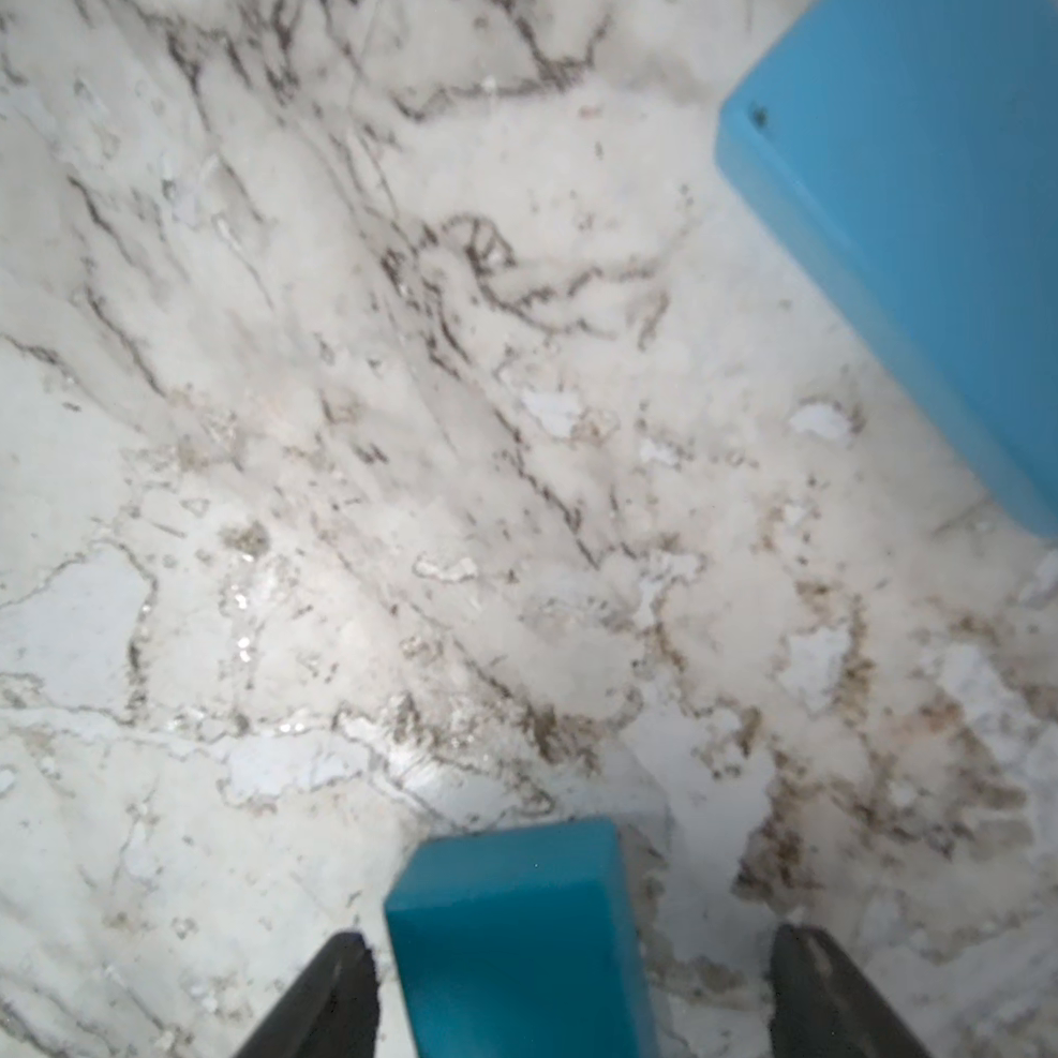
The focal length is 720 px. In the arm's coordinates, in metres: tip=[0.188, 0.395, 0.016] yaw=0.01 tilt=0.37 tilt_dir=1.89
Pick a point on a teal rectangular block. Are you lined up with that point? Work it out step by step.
Teal rectangular block: at (526, 1022)
Going straight down, the gripper lands at: (562, 979)
Error right in the picture ~ -0.004 m
Error up in the picture ~ -0.002 m
Picture right, in the arm's axes = (cos(yaw), sin(yaw)) = (cos(0.01), sin(0.01)) = (1.000, 0.010)
Picture up, in the arm's axes = (-sin(yaw), cos(yaw)) = (-0.010, 1.000)
Move = error right * picture right + error up * picture up = -0.004 * (1.000, 0.010) + (-0.002) * (-0.010, 1.000) = (-0.004, -0.002) m
Target = tip + move = (0.188, 0.395) + (-0.004, -0.002) = (0.184, 0.393) m
Length of the move = sqrt((-0.004)**2 + (-0.002)**2) = 0.004 m
Lined up (within 0.02 m)? 0.004 < 0.02, so yes
